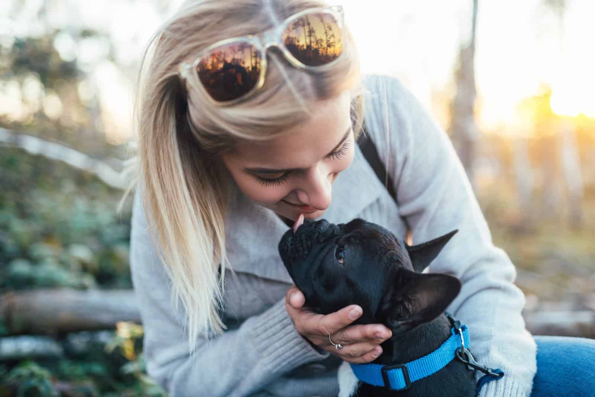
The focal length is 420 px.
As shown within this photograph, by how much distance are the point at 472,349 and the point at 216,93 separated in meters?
1.61

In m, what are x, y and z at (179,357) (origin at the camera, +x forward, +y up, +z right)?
(2.24, -0.84, -0.62)

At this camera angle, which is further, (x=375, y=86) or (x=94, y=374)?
(x=94, y=374)

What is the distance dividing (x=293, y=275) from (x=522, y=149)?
23.5 metres

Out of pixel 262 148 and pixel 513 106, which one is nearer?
pixel 262 148

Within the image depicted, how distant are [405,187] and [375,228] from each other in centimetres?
37

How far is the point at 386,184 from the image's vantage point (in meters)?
2.18

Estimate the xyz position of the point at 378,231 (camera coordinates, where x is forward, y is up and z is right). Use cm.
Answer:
(195, -15, 37)

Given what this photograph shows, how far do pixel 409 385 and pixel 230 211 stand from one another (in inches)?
45.3

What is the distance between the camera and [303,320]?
5.83 ft

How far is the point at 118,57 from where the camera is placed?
40.9 feet

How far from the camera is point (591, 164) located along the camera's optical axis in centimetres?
2634

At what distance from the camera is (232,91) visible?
5.04 ft

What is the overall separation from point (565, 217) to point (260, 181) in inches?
851

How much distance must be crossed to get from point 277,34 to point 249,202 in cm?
89

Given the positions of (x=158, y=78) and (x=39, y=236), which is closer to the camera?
(x=158, y=78)

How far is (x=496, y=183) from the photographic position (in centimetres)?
2916

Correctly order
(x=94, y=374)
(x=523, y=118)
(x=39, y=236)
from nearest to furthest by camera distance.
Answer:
(x=94, y=374) → (x=39, y=236) → (x=523, y=118)

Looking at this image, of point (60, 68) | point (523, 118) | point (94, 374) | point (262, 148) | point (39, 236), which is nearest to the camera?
point (262, 148)

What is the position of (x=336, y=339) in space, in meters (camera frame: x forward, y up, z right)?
(1.73, -0.58, 0.16)

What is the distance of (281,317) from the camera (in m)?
2.02

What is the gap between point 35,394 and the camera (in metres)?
2.69

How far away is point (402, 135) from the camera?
2.13 metres
